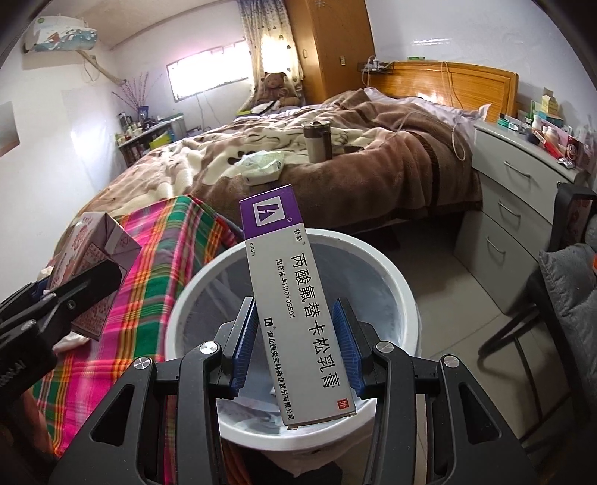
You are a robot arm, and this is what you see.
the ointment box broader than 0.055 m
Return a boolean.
False
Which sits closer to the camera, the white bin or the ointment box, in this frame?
ointment box
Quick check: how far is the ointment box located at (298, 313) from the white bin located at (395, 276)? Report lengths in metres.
0.135
